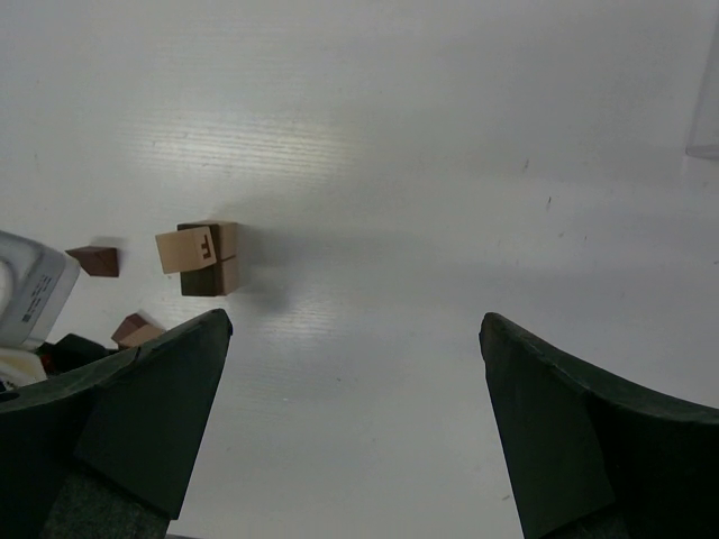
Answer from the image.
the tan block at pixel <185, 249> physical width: 0.04 m
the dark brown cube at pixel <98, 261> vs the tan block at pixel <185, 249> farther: the dark brown cube
